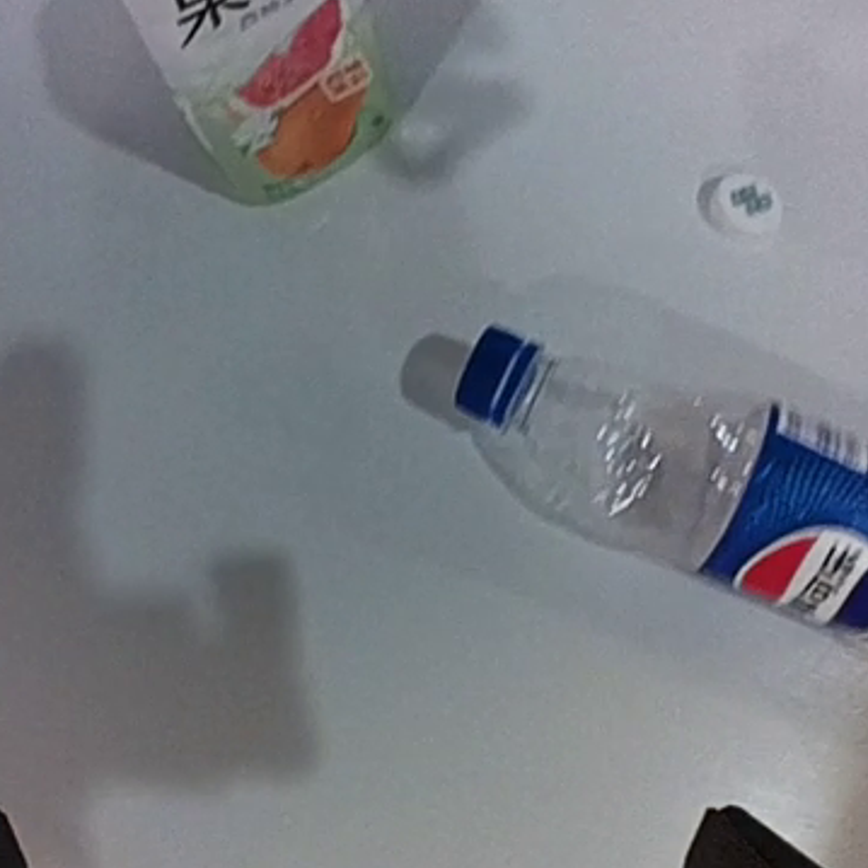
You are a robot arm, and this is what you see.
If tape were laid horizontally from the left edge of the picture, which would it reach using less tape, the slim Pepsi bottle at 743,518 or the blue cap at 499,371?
the blue cap
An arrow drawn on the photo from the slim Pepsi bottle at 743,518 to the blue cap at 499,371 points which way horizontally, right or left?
left
